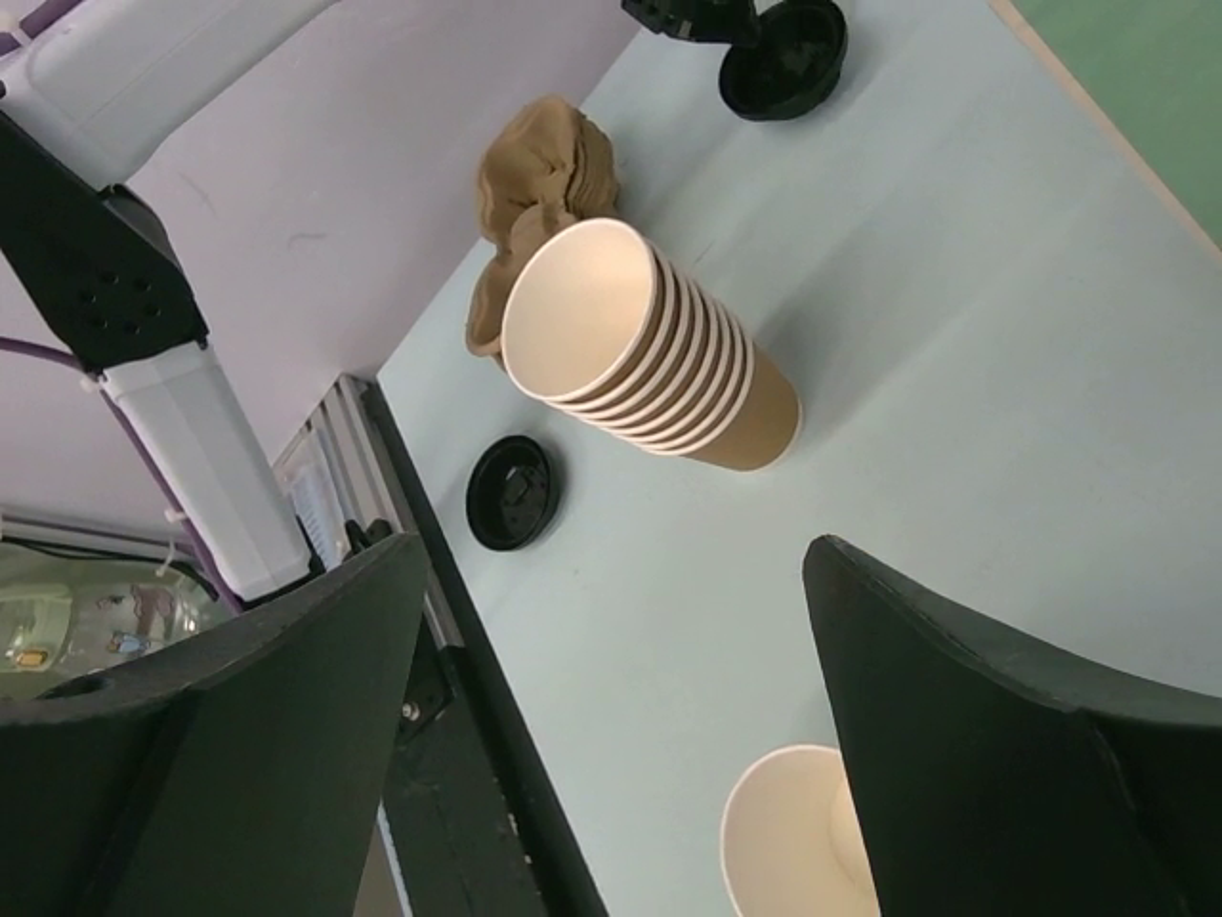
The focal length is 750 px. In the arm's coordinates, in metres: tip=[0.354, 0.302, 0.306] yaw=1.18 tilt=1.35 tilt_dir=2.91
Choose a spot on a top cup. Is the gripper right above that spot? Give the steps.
Top cup: at (583, 300)
Where the gripper would land: (972, 686)
Offset right in the picture: about -0.116 m
Offset up in the picture: about 0.184 m
Picture right, in the arm's axes = (cos(yaw), sin(yaw)) = (cos(1.18), sin(1.18)) = (0.381, 0.925)
Picture up, in the arm's axes = (-sin(yaw), cos(yaw)) = (-0.925, 0.381)
Move = offset right * picture right + offset up * picture up = -0.116 * (0.381, 0.925) + 0.184 * (-0.925, 0.381) = (-0.214, -0.037) m
Target = tip + move = (0.354, 0.302) + (-0.214, -0.037) = (0.140, 0.265) m
Distance to move = sqrt((-0.214)^2 + (-0.037)^2) = 0.217 m
Lined up (within 0.02 m)? 0.217 >= 0.02, so no
